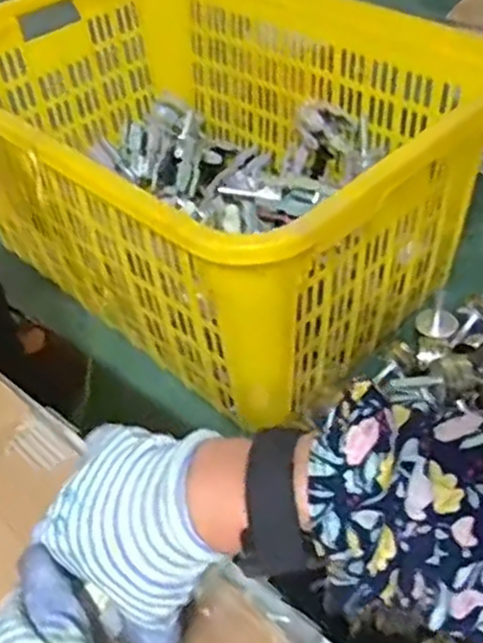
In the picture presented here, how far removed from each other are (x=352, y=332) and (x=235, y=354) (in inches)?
9.04

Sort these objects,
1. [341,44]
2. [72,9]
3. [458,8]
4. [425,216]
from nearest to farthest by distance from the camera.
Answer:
1. [425,216]
2. [341,44]
3. [72,9]
4. [458,8]

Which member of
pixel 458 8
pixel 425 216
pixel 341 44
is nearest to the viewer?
pixel 425 216

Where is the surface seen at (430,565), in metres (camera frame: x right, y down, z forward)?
(0.080, 0.102, 0.322)

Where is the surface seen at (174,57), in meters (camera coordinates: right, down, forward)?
(-0.144, -0.569, 1.571)

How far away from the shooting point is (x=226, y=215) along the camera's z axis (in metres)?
1.157

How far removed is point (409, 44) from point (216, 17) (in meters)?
0.434

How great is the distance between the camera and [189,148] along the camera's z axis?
1.444 meters

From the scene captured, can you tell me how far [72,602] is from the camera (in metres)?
0.392

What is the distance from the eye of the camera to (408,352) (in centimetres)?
112.0

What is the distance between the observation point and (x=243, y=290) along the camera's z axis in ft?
2.700

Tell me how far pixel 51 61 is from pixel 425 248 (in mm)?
795

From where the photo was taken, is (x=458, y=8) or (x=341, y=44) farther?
(x=458, y=8)

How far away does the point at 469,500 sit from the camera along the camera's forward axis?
31.4 centimetres

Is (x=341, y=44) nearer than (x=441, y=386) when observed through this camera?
No

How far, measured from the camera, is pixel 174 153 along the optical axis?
1.435 metres

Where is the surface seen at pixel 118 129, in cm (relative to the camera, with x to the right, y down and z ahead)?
(-26.2, -40.7, 156.2)

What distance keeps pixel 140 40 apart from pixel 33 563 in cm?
133.9

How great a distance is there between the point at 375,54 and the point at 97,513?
3.487 ft

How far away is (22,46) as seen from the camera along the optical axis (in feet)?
4.362

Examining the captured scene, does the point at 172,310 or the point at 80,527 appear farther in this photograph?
the point at 172,310

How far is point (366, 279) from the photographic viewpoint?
1030 millimetres

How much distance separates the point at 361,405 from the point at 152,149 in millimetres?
1241
